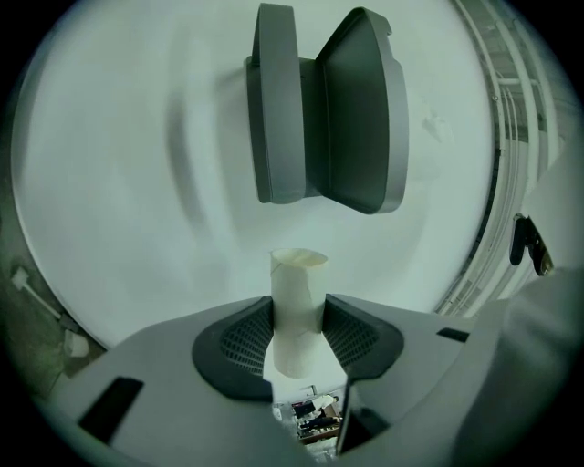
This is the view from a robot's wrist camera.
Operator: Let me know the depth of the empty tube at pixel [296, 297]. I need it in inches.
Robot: 3.7
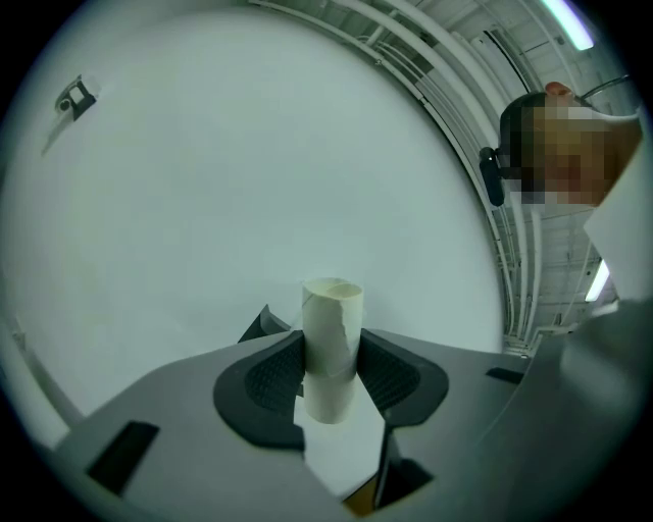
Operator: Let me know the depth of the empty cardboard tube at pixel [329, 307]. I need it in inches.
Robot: 3.1
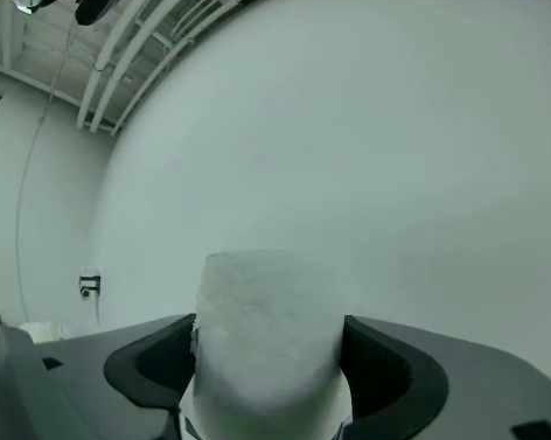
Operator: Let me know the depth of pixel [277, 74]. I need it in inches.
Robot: 11.0
